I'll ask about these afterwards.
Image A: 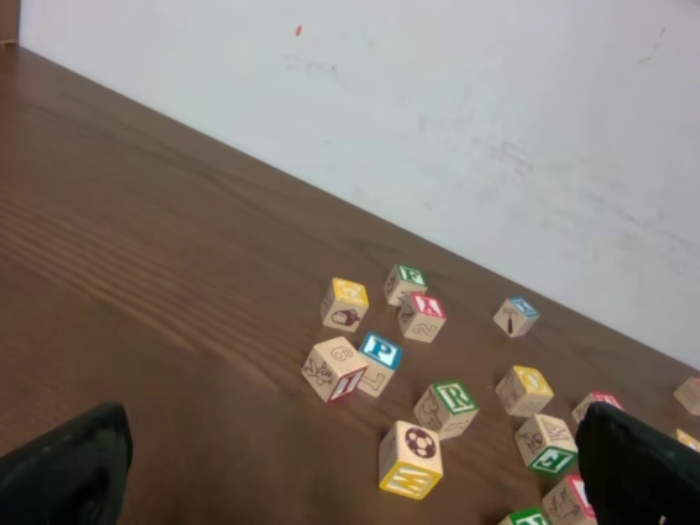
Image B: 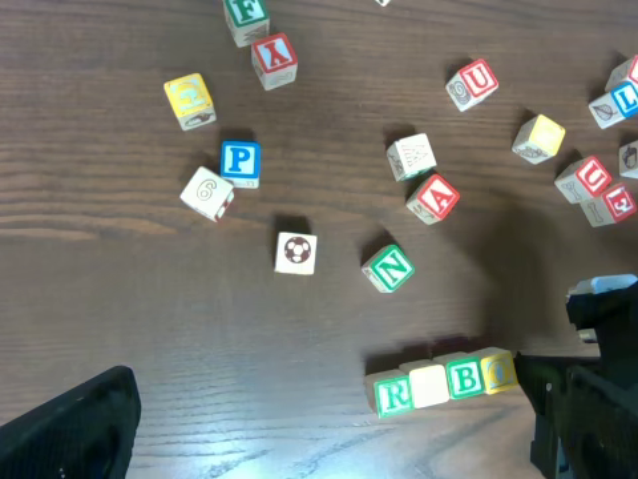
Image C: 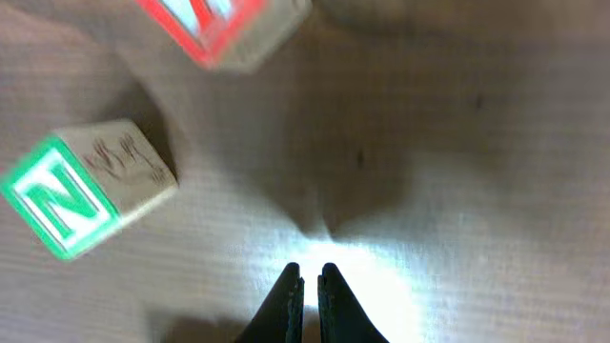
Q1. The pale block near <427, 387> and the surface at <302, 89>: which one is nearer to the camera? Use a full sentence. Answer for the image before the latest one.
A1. Between the pale block near <427, 387> and the surface at <302, 89>, the one closer to the camera is the pale block near <427, 387>.

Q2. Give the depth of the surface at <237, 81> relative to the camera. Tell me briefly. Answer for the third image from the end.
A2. The surface at <237, 81> is at a depth of 58.8 cm.

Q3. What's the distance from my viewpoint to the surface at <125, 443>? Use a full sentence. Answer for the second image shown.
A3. Along the camera's viewing axis, the surface at <125, 443> is 9.5 cm out.

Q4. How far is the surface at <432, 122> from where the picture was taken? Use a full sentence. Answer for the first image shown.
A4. The surface at <432, 122> lies at roughly 56.7 cm from the camera.

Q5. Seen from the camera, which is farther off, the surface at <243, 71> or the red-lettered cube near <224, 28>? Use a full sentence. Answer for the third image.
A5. Between the surface at <243, 71> and the red-lettered cube near <224, 28>, the more distant from the lens is the surface at <243, 71>.

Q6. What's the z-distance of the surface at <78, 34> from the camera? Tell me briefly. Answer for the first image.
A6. The surface at <78, 34> sits 60.0 cm from the camera.

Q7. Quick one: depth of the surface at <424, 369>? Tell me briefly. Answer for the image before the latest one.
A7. The scene depth at the surface at <424, 369> is 34.2 cm.

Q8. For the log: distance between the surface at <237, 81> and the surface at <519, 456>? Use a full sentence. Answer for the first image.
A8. The distance of the surface at <237, 81> from the surface at <519, 456> is about 51.6 cm.

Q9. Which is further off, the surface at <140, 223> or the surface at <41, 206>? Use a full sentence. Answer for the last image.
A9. From the camera's viewpoint, the farther of the surface at <140, 223> and the surface at <41, 206> is the surface at <140, 223>.

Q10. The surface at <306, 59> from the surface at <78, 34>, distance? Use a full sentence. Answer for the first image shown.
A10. The surface at <78, 34> lies at a distance from the surface at <306, 59> of about 30.3 cm.

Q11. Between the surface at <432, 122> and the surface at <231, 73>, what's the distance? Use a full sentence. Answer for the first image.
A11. From the surface at <432, 122> to the surface at <231, 73> it is 25.5 cm.

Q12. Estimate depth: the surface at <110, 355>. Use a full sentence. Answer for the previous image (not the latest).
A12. The surface at <110, 355> has a depth from the camera of 34.3 cm.

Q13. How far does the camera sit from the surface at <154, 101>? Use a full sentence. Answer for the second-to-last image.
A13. The camera sees the surface at <154, 101> at a depth of 37.3 cm.

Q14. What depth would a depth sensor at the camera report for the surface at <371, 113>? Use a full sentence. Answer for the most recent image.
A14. Relative to the camera, the surface at <371, 113> sits at a depth of 9.6 cm.

